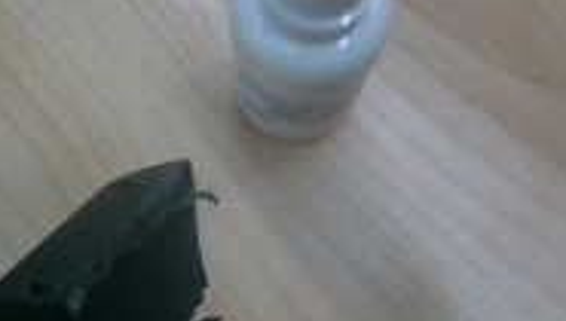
Input: Find the distance between the small dropper bottle at (307,10) and the camera. [millimetres]
Output: 117 mm
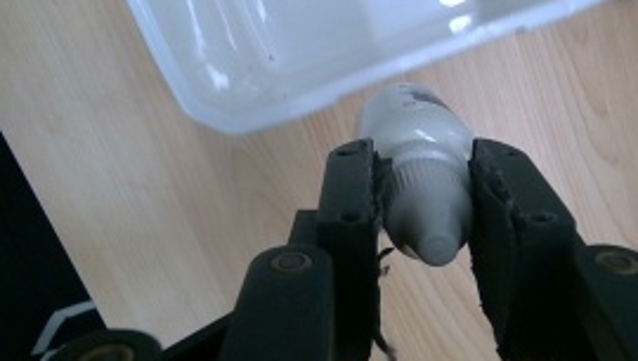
Input: Find the distance between the point at (24,46) and the camera. [millimetres]
Output: 311 mm
